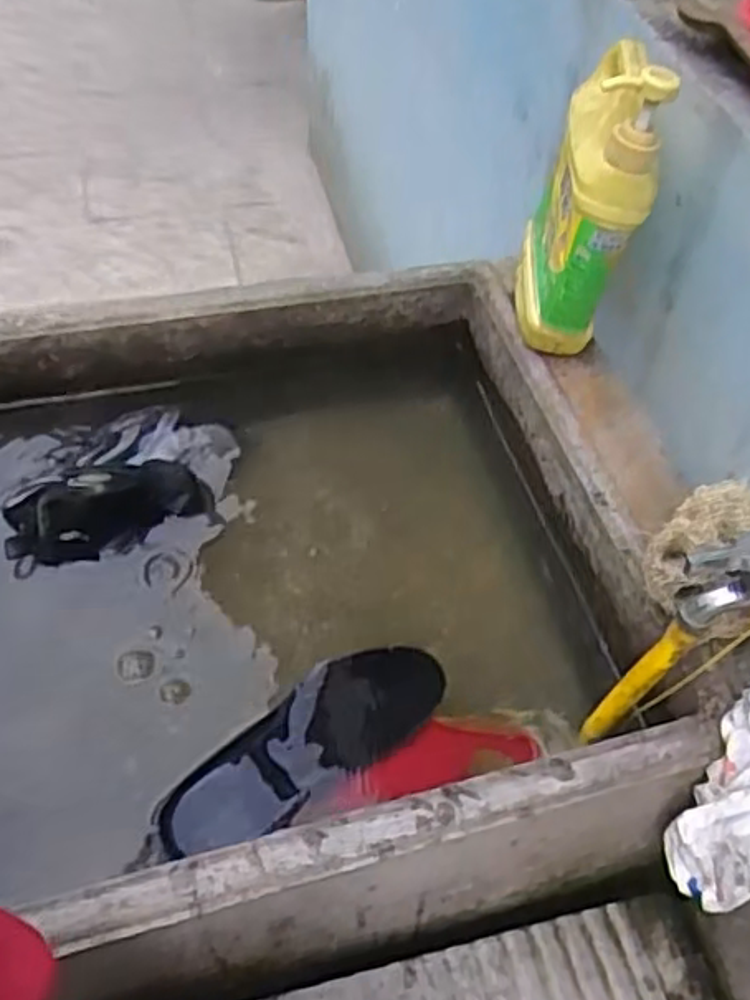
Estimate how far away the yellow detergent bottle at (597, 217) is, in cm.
73.1
